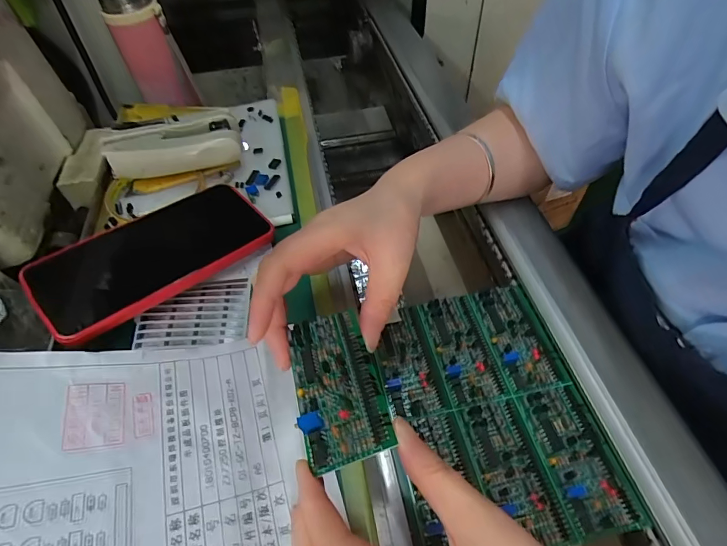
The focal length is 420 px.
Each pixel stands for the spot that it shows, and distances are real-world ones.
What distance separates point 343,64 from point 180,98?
28.9cm

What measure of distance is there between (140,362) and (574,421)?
0.899ft

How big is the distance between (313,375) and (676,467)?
210 millimetres

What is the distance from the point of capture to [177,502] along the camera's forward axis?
0.724 ft

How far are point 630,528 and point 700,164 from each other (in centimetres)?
19.2

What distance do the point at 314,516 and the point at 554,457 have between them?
157 mm

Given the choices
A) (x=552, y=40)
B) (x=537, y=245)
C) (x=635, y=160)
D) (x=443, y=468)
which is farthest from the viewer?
(x=537, y=245)

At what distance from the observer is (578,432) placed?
25.9 centimetres

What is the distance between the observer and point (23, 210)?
1.325 feet

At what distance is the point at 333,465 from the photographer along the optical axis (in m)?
0.185

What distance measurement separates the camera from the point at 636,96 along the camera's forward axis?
21.1 centimetres

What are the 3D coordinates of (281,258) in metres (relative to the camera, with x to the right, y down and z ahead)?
(-0.041, -0.007, 0.209)

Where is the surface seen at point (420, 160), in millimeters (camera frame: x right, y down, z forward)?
(41, -81, 301)

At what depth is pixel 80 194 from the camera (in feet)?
1.605

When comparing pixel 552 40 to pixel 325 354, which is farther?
pixel 552 40

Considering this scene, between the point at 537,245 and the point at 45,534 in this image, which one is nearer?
the point at 45,534

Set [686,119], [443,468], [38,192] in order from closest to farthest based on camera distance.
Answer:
[443,468]
[686,119]
[38,192]

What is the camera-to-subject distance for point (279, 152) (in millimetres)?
396

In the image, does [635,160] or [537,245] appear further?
[537,245]

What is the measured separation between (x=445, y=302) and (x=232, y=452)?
17.8cm

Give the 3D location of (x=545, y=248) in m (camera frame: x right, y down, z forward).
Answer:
(0.148, -0.020, 0.340)

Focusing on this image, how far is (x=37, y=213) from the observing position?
0.421 m

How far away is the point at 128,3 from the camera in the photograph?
45.5 cm
